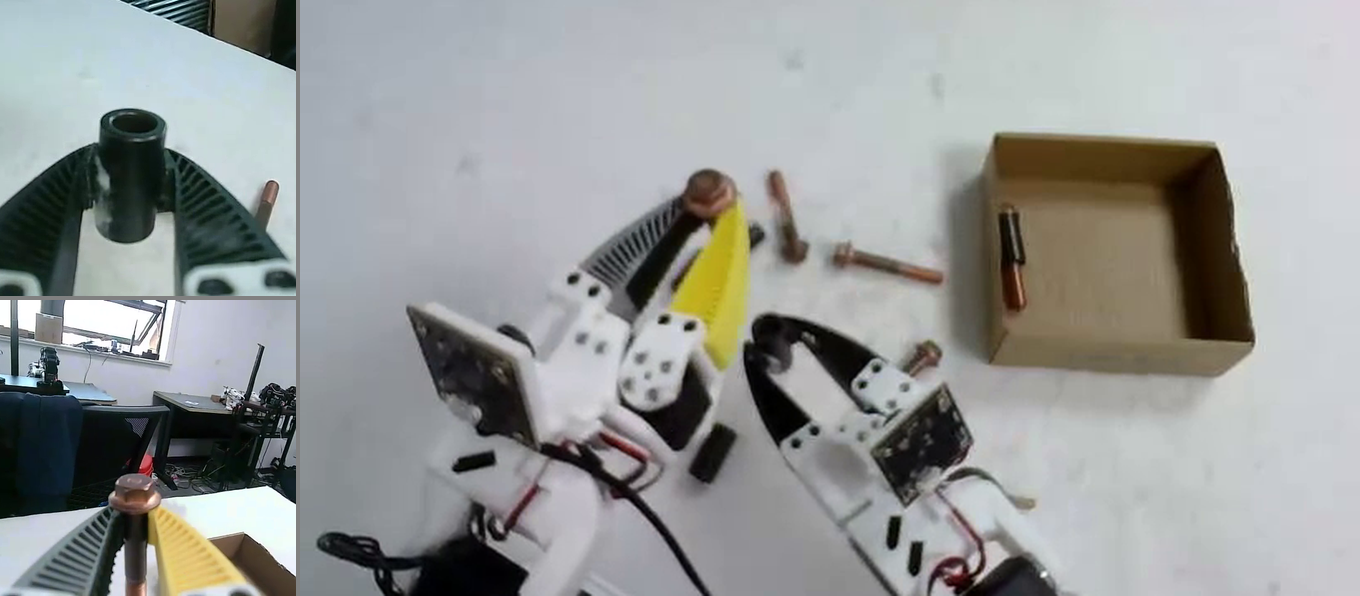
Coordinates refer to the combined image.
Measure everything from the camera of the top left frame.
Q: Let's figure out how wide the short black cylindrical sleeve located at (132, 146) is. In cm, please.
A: 2 cm.
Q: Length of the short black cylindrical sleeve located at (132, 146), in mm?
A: 43 mm.
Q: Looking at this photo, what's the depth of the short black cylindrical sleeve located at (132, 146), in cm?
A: 12 cm.
